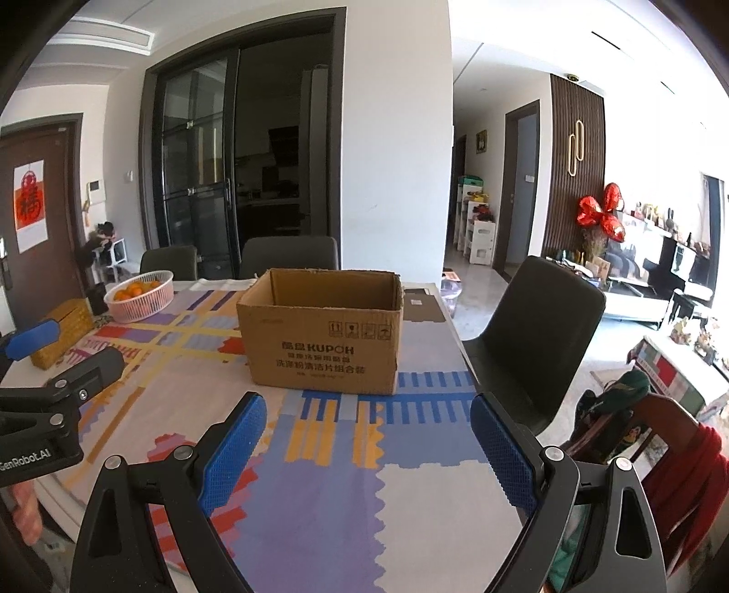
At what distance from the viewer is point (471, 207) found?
3602 millimetres

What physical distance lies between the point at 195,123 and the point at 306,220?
1.135m

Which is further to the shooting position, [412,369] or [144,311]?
[144,311]

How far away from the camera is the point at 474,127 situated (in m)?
3.673

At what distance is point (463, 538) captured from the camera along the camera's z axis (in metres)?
0.216

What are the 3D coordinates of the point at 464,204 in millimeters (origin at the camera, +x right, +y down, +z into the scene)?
(1431, -1635, 3789)

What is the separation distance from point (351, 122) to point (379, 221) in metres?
0.598

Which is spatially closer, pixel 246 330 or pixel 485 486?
pixel 485 486

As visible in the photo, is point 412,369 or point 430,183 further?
point 430,183

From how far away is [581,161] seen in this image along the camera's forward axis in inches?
66.87

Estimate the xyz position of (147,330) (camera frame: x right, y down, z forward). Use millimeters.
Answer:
(-582, 43, 568)

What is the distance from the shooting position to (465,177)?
12.245 ft

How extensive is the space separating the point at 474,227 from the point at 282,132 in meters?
2.799

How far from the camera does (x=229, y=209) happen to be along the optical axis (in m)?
1.601

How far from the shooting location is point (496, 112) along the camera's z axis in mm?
2818

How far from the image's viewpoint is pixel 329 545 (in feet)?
0.703

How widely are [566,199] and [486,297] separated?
1.298 metres
